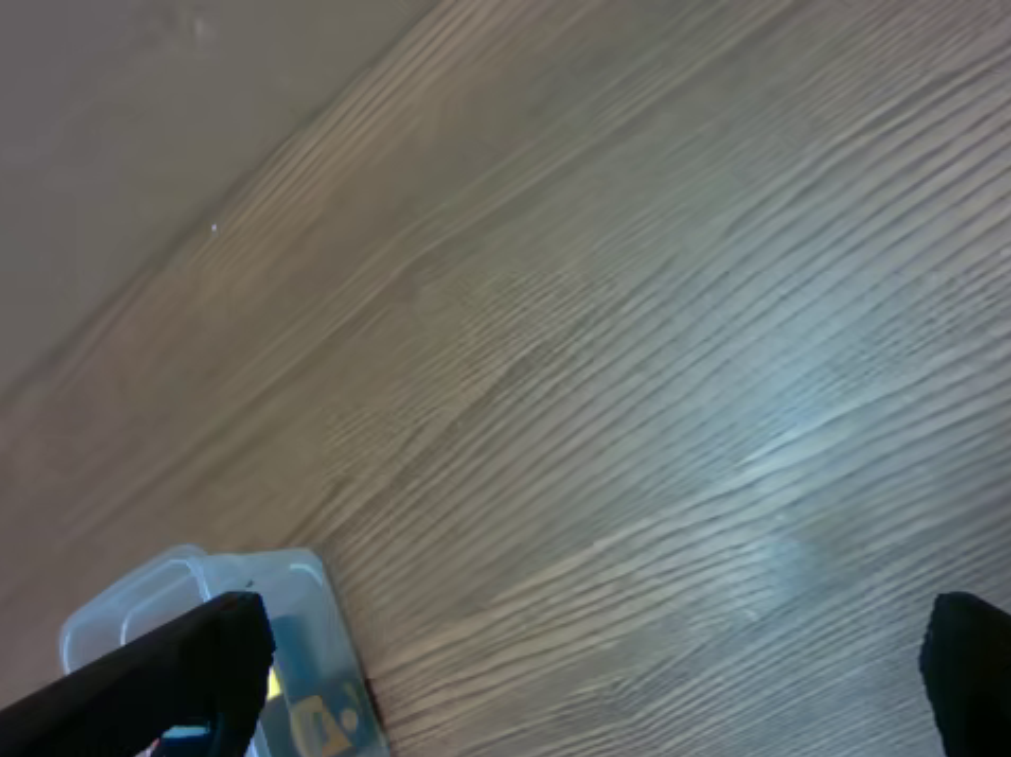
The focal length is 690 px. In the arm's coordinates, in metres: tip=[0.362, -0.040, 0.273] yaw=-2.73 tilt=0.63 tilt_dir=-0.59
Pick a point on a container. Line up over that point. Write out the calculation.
Container: at (318, 719)
Going straight down, the gripper lands at: (789, 494)
Offset right in the image ≈ -0.265 m
Offset up in the image ≈ -0.140 m
Image right, in the arm's axes = (cos(yaw), sin(yaw)) = (cos(-2.73), sin(-2.73)) = (-0.916, -0.400)
Image up, in the arm's axes = (-sin(yaw), cos(yaw)) = (0.400, -0.916)
Move = offset right × image right + offset up × image up = -0.265 × (-0.916, -0.400) + (-0.140) × (0.400, -0.916) = (0.187, 0.234) m
Target = tip + move = (0.362, -0.040) + (0.187, 0.234) = (0.549, 0.194) m
Distance to move = √(0.187² + 0.234²) = 0.300 m
Already lined up (within 0.02 m)? 0.300 ≥ 0.02, so no
